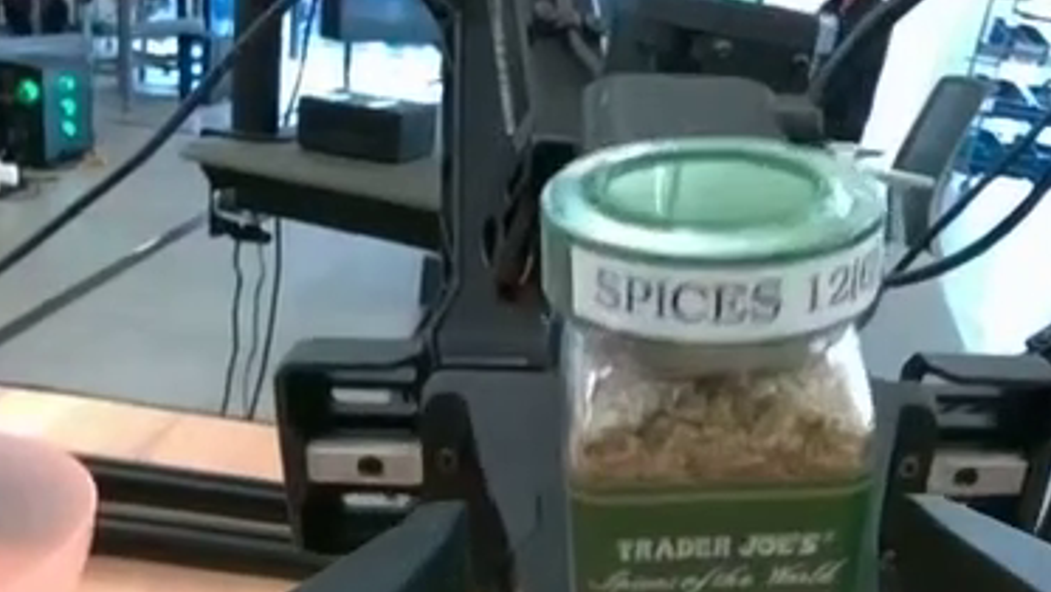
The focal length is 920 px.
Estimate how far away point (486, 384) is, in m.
0.192
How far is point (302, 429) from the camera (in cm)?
21.3
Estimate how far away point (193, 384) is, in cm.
254.8
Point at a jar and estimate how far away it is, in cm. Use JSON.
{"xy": [711, 255], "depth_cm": 10.5}
